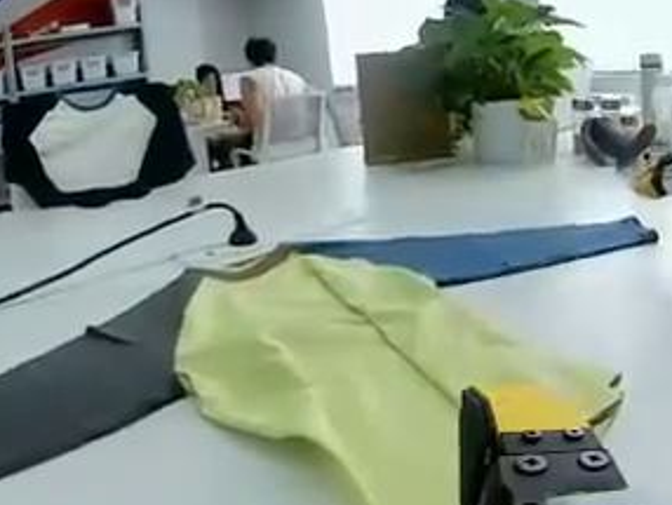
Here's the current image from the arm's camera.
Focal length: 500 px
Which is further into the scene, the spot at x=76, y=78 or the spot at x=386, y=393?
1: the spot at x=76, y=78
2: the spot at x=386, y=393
1

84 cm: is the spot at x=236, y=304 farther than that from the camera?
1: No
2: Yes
1

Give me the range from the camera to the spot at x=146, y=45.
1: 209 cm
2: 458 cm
2

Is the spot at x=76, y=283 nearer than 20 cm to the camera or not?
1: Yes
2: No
2

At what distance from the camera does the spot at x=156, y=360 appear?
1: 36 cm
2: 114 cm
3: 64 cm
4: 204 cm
1

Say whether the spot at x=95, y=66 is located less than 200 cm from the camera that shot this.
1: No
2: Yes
1

